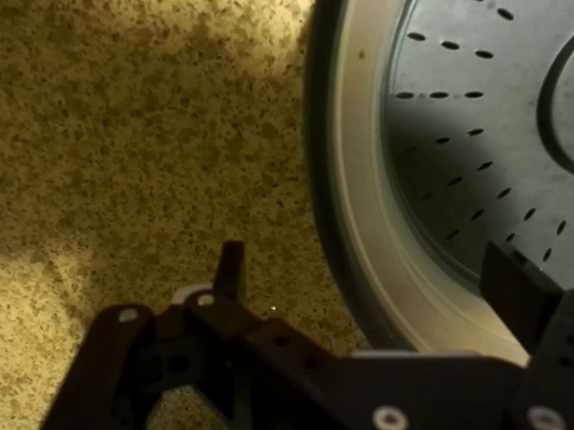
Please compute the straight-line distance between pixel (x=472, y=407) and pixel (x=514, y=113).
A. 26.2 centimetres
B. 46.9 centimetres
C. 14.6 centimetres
C
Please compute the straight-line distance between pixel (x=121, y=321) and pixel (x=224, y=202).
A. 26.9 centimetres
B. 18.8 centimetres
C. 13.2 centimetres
C
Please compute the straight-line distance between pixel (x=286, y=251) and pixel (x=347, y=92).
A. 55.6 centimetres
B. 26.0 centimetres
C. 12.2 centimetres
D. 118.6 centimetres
C
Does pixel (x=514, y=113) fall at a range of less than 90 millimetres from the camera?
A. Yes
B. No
B
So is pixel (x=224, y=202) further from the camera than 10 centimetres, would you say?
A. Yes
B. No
A
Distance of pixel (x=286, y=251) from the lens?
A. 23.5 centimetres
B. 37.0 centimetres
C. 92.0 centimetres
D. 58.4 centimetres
A
